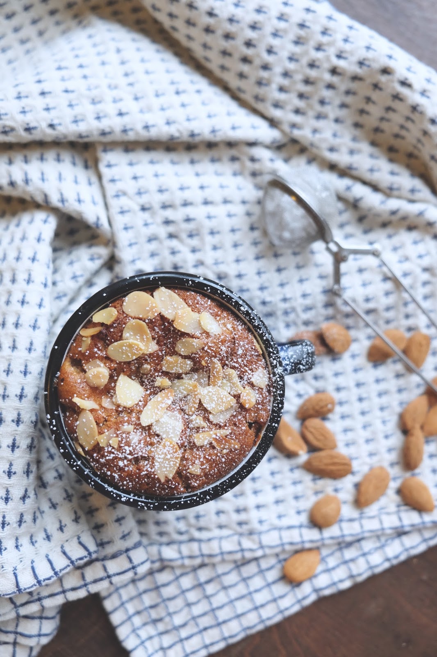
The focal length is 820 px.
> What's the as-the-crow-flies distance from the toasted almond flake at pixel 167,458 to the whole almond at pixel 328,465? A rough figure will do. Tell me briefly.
Estimated: 106 mm.
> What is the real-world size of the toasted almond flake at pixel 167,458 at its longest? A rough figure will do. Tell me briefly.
It comes to about 16 mm.
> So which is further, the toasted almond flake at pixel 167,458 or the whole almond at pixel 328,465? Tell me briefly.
I think the whole almond.
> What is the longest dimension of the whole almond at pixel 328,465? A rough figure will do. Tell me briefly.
My estimate is 22 mm.
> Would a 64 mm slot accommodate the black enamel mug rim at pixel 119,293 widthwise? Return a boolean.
False
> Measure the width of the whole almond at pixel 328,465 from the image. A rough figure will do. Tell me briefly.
13 mm wide.
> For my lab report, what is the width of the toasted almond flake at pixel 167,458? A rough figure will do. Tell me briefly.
About 10 mm, judging by the image.
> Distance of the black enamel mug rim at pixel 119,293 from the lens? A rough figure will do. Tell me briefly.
Somewhere near 319 mm.
